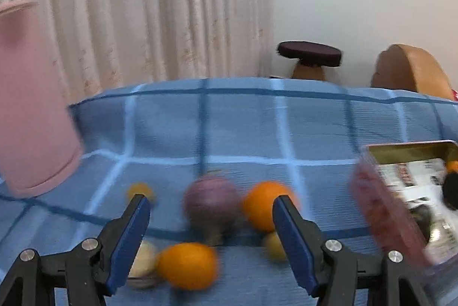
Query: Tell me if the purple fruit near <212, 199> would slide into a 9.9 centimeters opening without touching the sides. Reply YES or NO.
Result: YES
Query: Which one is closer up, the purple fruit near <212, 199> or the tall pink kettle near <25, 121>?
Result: the purple fruit
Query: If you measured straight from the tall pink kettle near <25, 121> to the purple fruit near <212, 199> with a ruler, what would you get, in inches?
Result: 9 inches
